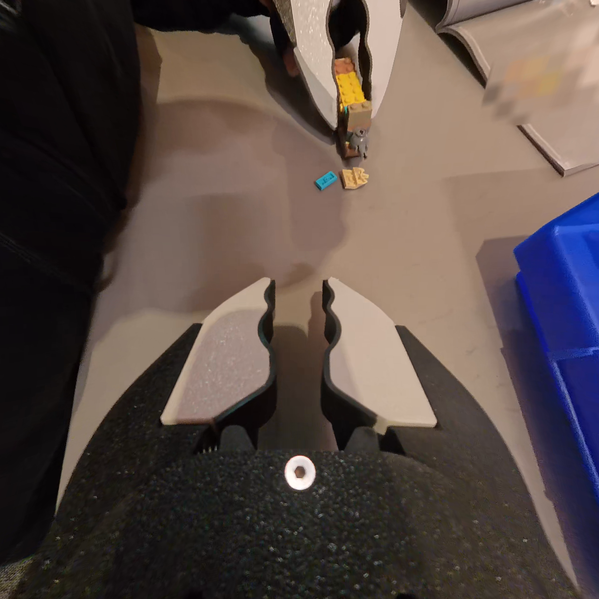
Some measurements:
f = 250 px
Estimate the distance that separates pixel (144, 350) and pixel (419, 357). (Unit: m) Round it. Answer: 0.17
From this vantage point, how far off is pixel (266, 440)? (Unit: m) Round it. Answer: 0.15
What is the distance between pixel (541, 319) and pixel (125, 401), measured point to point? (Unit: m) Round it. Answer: 0.19
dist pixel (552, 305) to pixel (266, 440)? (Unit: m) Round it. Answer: 0.17
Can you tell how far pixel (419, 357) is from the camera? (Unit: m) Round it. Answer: 0.08
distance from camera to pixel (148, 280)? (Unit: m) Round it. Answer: 0.18
